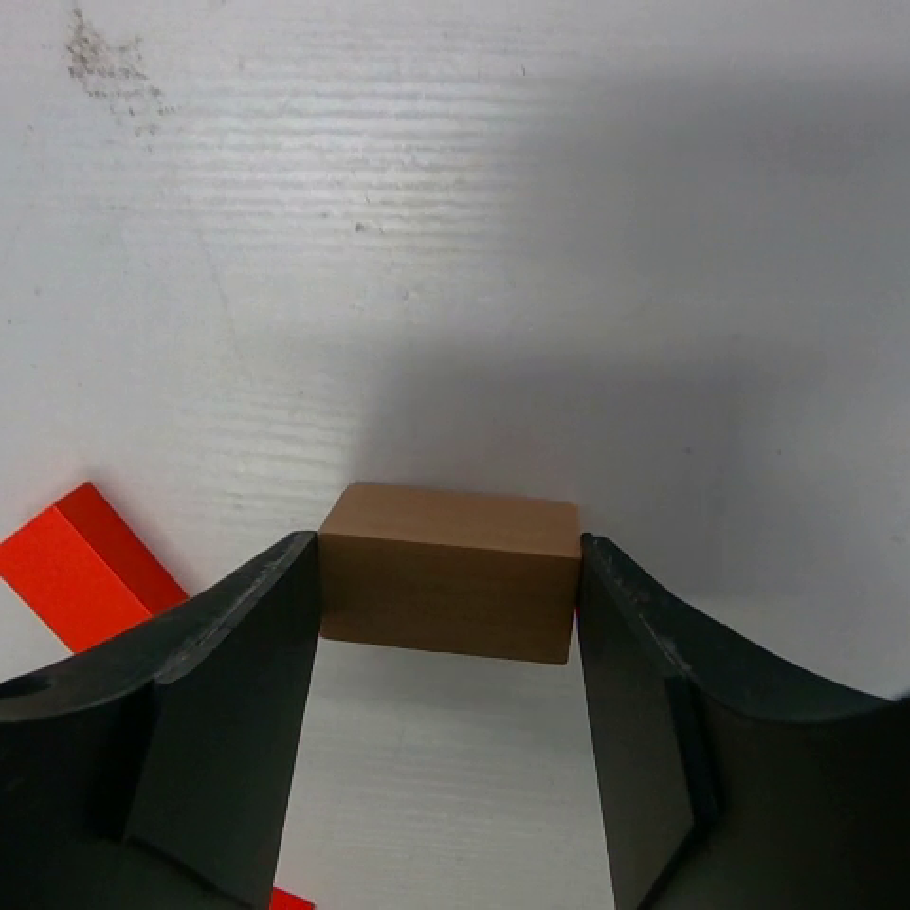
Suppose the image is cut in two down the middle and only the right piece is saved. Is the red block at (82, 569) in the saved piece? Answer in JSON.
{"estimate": "no"}

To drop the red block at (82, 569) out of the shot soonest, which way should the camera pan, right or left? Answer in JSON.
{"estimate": "right"}

